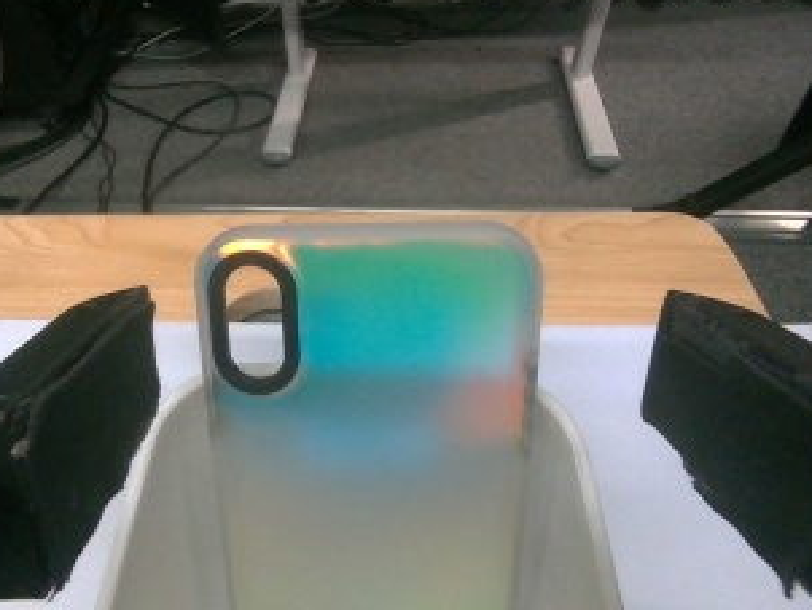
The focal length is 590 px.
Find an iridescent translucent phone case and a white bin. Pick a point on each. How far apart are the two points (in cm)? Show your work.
Iridescent translucent phone case: at (372, 439), depth ≈ 13.6 cm
White bin: at (165, 576), depth ≈ 13.1 cm
Offset across the image ≈ 5.5 cm
Depth offset = 13.6 - 13.1 = 0.5 cm
Distance = sqrt(offset across the image^2 + depth offset^2) = sqrt(5.5^2 + 0.5^2) = 5.5 cm
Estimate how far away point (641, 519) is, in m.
0.21
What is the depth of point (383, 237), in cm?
12.3
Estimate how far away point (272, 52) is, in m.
1.74
